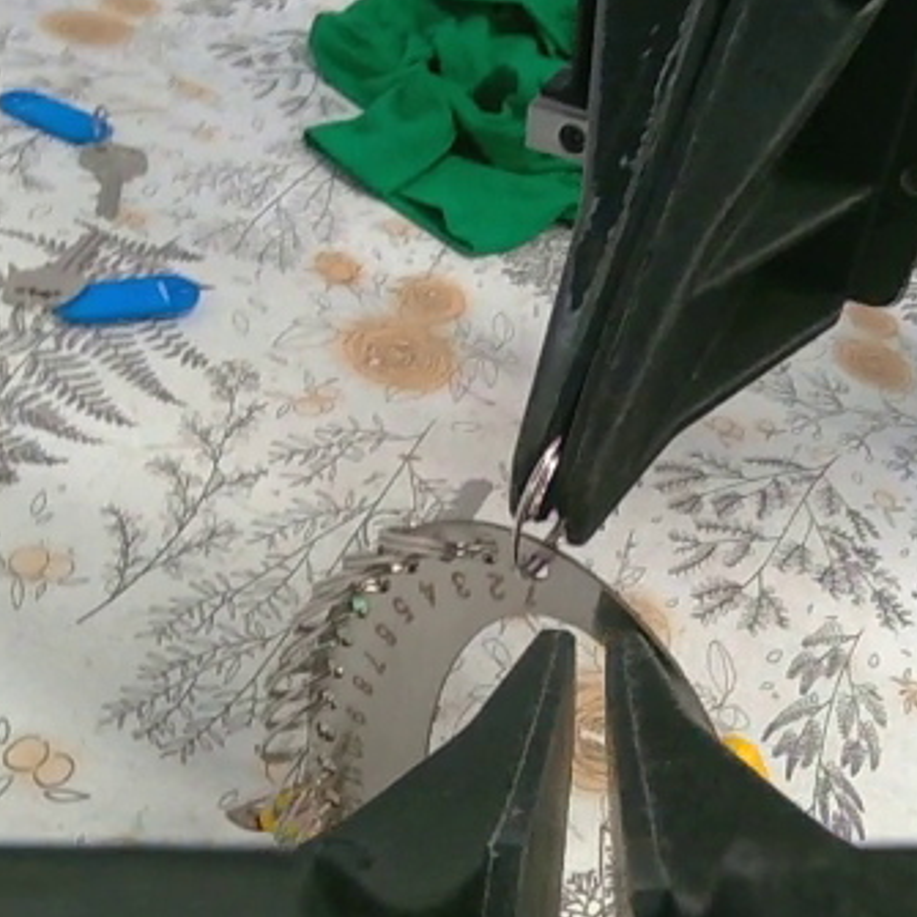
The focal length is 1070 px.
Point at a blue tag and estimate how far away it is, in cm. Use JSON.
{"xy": [42, 113], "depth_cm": 43.4}
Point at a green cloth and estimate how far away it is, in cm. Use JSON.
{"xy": [444, 58], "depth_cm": 52.2}
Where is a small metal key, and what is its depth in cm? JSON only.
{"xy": [116, 162], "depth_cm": 43.0}
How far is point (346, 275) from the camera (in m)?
0.420
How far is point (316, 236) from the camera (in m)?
0.433
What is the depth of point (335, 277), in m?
0.417
